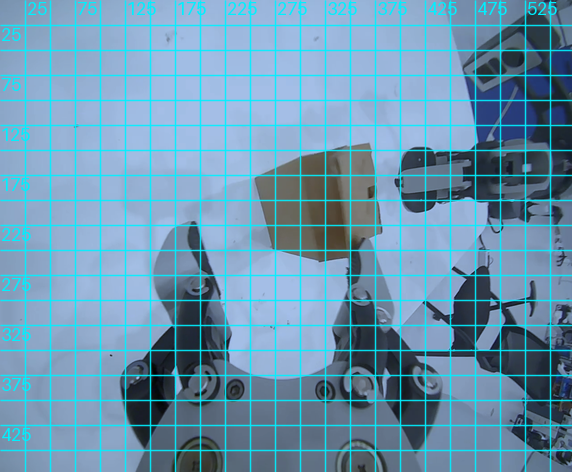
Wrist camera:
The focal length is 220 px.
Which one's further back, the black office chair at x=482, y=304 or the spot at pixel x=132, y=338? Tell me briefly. Farther: the black office chair at x=482, y=304
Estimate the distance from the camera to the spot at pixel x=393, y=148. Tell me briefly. The spot at pixel x=393, y=148 sits about 0.331 m away.
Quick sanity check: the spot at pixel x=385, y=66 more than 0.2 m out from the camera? yes
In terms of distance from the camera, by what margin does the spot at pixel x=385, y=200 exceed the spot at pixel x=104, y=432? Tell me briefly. That's about 0.161 m.
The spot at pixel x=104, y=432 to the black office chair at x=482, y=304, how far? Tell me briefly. Somewhere around 1.801 m.
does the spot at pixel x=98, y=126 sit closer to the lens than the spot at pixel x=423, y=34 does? yes
